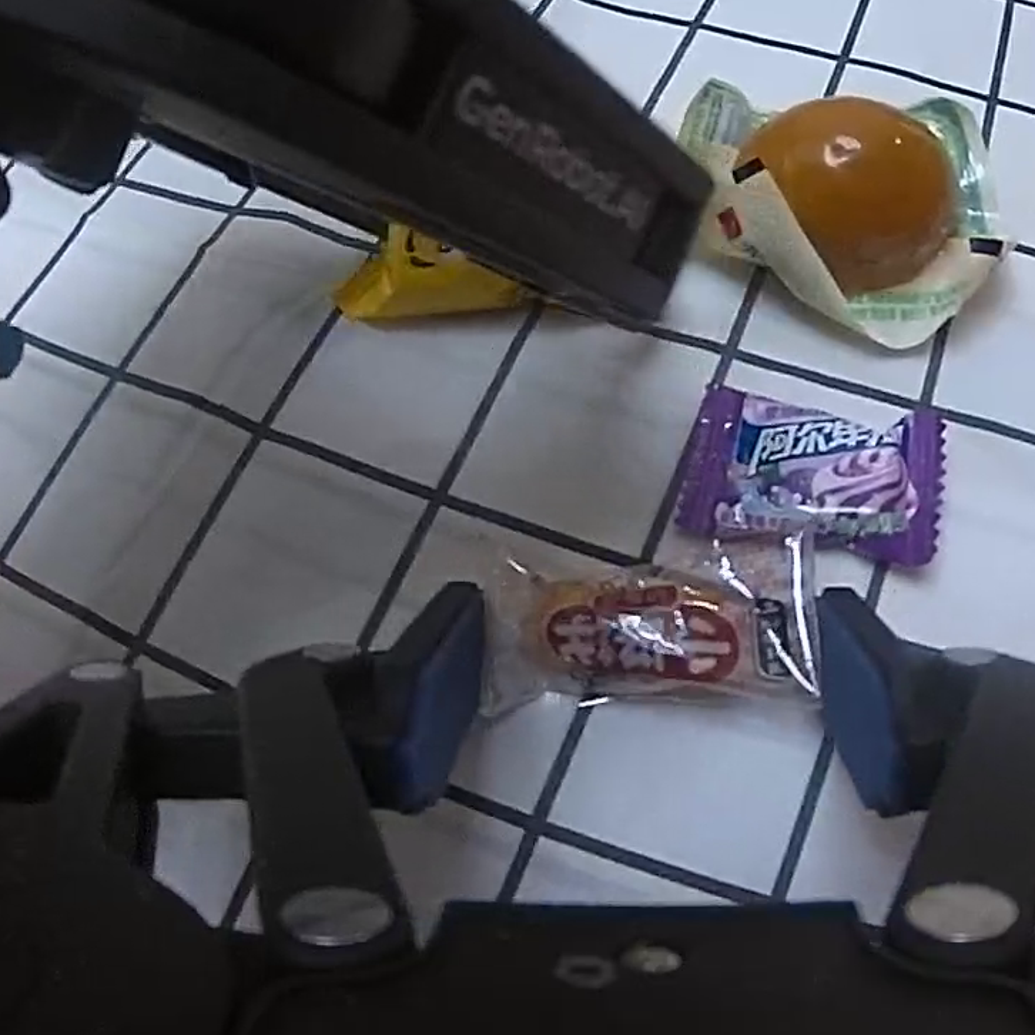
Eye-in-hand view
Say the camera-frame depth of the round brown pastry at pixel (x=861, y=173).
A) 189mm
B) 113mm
A

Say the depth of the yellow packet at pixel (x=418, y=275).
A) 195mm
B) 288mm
A

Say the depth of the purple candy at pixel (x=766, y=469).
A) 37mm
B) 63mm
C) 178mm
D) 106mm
C

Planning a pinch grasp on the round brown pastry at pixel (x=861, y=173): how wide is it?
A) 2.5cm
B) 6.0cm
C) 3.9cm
C

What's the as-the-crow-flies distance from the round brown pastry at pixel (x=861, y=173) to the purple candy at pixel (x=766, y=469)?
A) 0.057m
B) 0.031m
A

